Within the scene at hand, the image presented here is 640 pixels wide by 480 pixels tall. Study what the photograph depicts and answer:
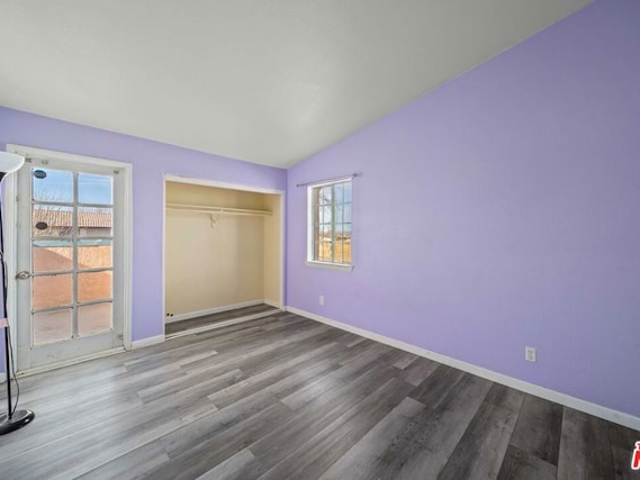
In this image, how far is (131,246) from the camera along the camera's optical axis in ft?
10.0

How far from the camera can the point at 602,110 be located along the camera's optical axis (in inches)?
76.9

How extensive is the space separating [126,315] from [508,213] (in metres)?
4.08

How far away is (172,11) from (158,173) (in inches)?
77.0

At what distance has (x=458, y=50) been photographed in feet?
7.59

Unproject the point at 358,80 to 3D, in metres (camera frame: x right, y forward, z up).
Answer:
(0.37, 2.54, 1.52)

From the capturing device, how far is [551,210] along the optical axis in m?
2.17

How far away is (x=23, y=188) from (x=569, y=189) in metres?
4.75

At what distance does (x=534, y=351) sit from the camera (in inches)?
88.4

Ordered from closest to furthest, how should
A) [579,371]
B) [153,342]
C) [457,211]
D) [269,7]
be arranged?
[269,7] → [579,371] → [457,211] → [153,342]

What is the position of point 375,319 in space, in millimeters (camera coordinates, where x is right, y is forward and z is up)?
(708, 3390, -1015)

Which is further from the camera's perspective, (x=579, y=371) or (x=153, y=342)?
(x=153, y=342)

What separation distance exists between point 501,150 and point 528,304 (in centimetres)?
140

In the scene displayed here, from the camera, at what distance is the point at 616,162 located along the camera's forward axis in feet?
6.24

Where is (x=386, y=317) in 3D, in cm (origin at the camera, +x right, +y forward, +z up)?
(82, 327, -95)

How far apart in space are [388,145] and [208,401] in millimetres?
3181

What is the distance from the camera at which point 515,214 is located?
2.35 m

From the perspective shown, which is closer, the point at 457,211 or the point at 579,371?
the point at 579,371

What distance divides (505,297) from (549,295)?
0.32 meters

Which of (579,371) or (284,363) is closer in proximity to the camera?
(579,371)

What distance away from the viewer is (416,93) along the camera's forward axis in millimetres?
2892

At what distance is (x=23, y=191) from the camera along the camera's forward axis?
254 centimetres

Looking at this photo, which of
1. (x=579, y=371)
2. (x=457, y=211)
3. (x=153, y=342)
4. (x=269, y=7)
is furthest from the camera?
(x=153, y=342)
